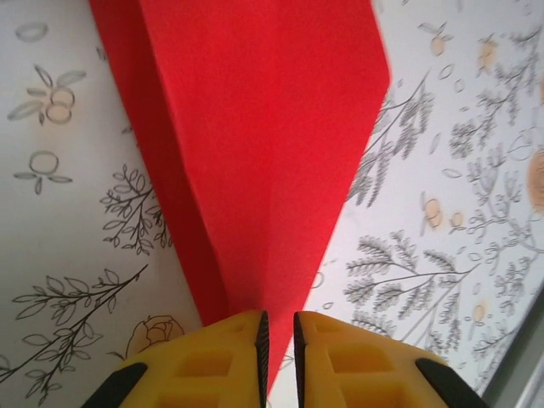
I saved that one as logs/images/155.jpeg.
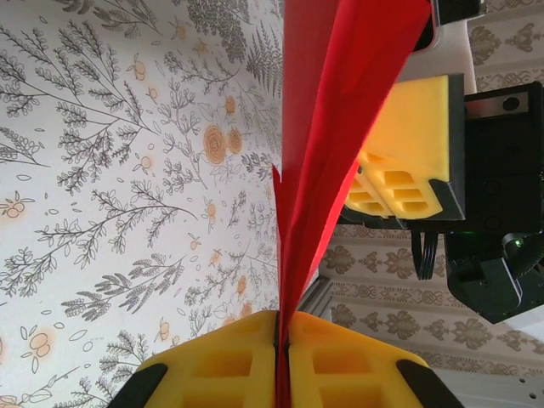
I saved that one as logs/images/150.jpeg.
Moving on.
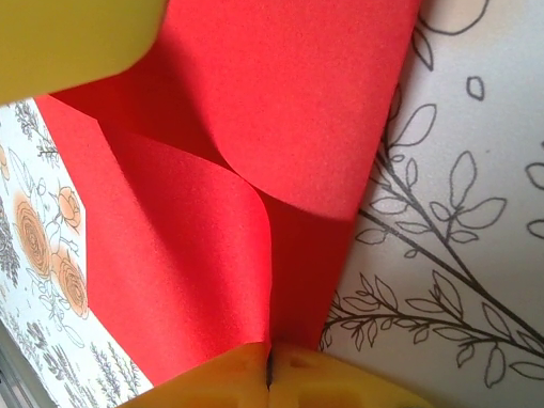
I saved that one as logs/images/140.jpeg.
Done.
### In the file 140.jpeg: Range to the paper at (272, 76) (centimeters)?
~7.2 cm

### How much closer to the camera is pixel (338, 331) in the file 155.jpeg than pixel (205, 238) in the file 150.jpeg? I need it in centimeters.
24.5 cm

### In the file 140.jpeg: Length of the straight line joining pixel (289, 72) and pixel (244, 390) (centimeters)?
~5.4 cm

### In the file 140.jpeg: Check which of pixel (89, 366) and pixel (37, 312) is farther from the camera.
pixel (37, 312)

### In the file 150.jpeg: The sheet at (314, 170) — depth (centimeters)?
~7.2 cm

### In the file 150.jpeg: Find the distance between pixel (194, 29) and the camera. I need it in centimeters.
~30.1 cm

